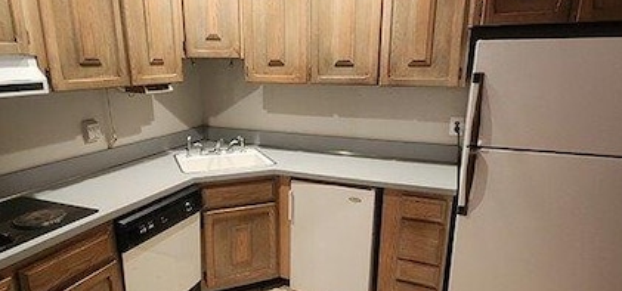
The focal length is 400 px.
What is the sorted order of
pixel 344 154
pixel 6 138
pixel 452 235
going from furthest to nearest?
pixel 344 154 > pixel 452 235 > pixel 6 138

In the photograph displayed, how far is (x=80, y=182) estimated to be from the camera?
197 centimetres

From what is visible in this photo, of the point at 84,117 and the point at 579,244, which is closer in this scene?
the point at 579,244

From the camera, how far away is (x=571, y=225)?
5.74 feet

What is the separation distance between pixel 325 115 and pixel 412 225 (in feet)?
3.11

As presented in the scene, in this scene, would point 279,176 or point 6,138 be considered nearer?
point 6,138

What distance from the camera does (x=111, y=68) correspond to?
181 centimetres

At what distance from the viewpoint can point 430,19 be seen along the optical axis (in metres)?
2.01

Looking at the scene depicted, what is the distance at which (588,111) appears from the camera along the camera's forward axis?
1634 millimetres

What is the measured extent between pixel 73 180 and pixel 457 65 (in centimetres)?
202

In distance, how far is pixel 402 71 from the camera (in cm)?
213

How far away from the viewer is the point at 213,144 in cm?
284

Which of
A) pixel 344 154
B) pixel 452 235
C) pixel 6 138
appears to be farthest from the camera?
pixel 344 154

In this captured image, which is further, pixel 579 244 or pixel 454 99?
pixel 454 99

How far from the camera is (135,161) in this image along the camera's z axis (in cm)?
237

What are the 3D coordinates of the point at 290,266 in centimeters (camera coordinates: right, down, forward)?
(-13, 75, 240)

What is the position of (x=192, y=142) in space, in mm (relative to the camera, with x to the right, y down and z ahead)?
(-860, -18, 2839)

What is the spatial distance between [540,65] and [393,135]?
38.6 inches

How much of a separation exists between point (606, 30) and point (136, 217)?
218cm

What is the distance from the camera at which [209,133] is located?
9.80 feet

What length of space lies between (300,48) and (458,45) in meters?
0.83

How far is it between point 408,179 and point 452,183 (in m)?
0.22

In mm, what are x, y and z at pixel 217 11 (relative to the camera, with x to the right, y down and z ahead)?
(-533, -758, 2272)
